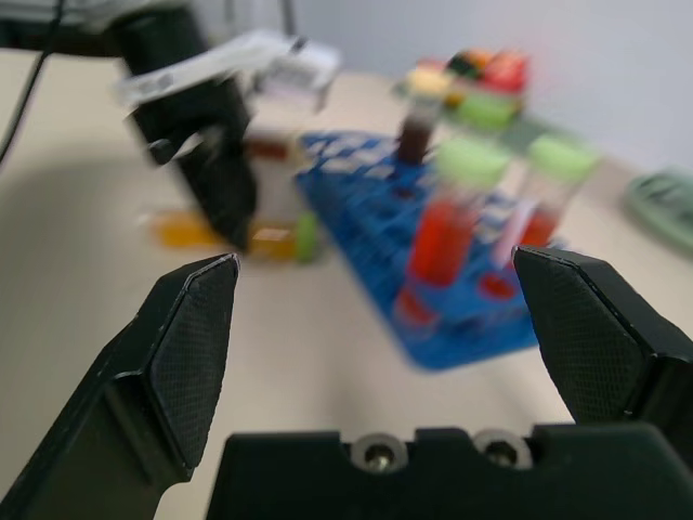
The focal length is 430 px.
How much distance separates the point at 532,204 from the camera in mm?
225

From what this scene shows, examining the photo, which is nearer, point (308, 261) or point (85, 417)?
point (85, 417)

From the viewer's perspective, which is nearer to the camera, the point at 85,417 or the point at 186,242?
the point at 85,417

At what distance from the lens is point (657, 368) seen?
6.0 cm

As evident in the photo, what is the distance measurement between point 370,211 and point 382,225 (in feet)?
0.060

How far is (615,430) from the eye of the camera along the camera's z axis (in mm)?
50

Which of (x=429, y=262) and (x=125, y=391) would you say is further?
(x=429, y=262)

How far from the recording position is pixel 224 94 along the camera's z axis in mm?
232

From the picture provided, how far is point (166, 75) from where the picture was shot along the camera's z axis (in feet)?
0.694

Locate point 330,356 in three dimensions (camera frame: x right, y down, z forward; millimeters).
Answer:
(-5, 54, 235)

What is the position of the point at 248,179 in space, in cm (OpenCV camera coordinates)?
(-5.9, -5.1, 27.3)

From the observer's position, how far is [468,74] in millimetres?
714

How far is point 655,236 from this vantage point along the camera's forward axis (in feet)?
1.464

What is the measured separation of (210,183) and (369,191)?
125 millimetres

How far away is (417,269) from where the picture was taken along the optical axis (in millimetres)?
234

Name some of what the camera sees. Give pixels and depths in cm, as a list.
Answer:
- rack [433,345]: 24.0 cm

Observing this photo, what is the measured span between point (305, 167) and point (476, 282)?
18.1 cm

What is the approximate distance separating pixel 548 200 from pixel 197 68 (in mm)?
192
